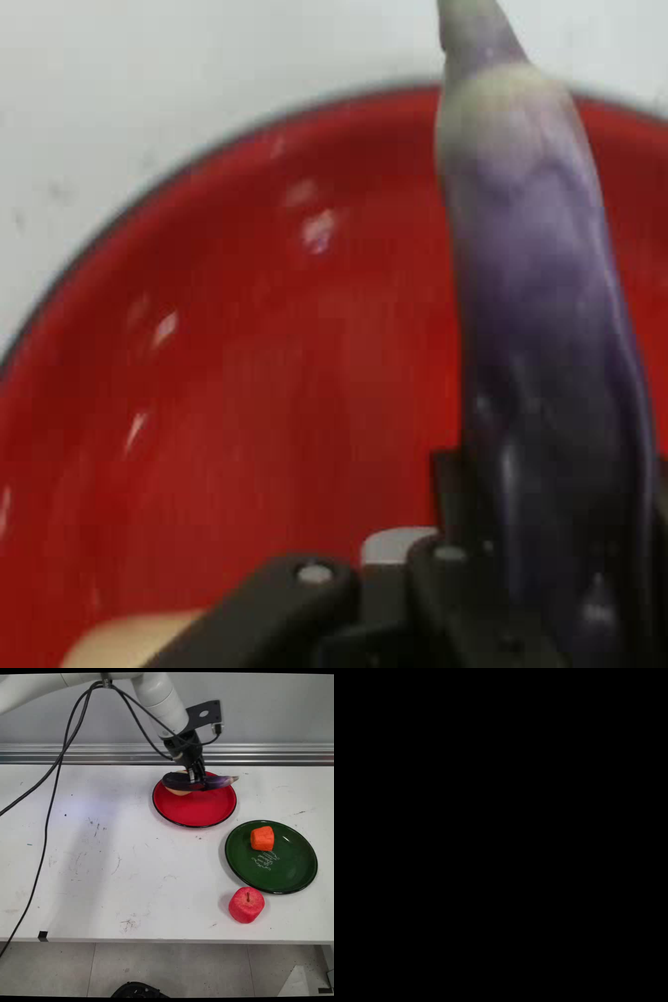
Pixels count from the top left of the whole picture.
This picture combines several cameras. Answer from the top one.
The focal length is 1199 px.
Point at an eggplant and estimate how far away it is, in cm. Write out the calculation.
Position in the image: (545, 352)
Opposite edges: (463, 345), (631, 330)
Apparent size = √((631 - 463)² + (345 - 330)²) = 169 px
Actual size ≈ 2.2 cm
Distance from the camera = focal length × actual size / apparent size = 1199 × 2.2 / 169 = 15.6 cm
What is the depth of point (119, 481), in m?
0.31
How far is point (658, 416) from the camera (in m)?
0.29
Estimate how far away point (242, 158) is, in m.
0.29
